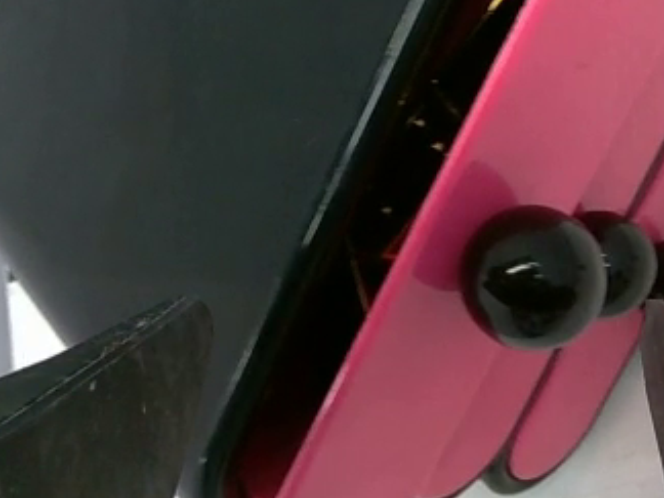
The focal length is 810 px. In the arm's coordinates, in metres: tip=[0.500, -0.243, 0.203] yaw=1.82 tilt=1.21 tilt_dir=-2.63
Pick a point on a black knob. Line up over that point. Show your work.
Black knob: at (535, 271)
Where the gripper would land: (497, 331)
Gap right in the image ≈ 0.010 m
Gap up in the image ≈ 0.011 m
Image right, in the arm's axes = (cos(yaw), sin(yaw)) = (cos(1.82), sin(1.82)) = (-0.247, 0.969)
Image up, in the arm's axes = (-sin(yaw), cos(yaw)) = (-0.969, -0.247)
Move = gap right × image right + gap up × image up = 0.010 × (-0.247, 0.969) + 0.011 × (-0.969, -0.247) = (-0.013, 0.007) m
Goal = tip + move = (0.500, -0.243) + (-0.013, 0.007) = (0.487, -0.236) m
Distance to move = √((-0.013)² + 0.007²) = 0.015 m
Lined up to begin with (within 0.02 m)? 0.015 < 0.02, so yes
